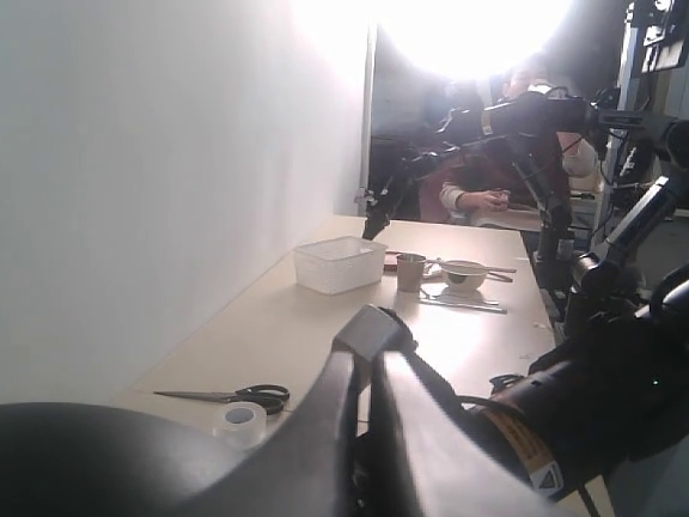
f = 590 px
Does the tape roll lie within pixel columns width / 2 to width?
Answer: No
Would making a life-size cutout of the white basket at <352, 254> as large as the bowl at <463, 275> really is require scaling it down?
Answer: Yes
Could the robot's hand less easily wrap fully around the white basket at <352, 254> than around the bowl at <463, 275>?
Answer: Yes
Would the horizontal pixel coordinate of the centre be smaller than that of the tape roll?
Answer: No
